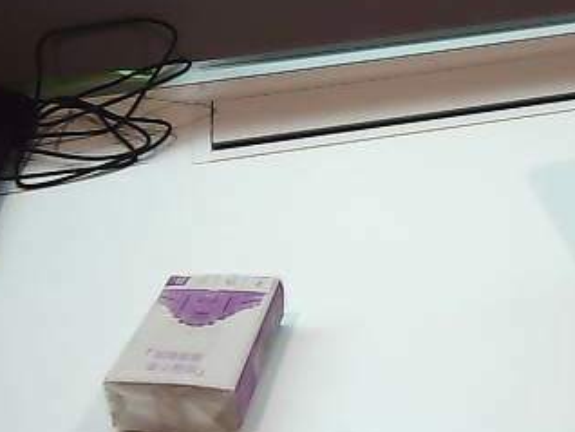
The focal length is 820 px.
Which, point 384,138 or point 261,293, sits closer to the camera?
point 261,293

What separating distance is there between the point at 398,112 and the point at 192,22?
0.615 ft

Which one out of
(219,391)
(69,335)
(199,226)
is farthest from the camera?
(199,226)

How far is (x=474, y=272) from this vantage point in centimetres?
41.1

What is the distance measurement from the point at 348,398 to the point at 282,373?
0.113 ft

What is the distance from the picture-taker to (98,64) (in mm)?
678

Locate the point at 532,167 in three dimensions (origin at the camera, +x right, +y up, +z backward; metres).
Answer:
(0.153, 0.030, -0.500)

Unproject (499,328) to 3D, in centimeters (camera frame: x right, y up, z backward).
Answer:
(9.7, -5.2, -37.1)

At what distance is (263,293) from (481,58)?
1.232 ft

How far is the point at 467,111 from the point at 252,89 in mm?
185

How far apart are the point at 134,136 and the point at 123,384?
309 mm

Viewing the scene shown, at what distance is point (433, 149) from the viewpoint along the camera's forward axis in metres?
0.54

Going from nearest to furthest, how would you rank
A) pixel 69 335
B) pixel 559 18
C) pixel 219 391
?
pixel 219 391 → pixel 69 335 → pixel 559 18

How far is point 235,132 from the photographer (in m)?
0.60

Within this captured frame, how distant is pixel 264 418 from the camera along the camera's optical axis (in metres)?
0.34

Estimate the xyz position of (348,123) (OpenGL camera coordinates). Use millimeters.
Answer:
(44, 67, -590)

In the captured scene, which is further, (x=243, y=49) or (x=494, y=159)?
(x=243, y=49)

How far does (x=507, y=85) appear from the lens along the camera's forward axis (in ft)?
2.02

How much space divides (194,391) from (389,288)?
123 millimetres

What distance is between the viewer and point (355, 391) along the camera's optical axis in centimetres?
34.9

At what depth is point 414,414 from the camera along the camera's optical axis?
1.085ft

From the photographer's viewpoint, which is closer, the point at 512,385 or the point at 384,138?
the point at 512,385

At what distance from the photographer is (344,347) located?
37.4 cm
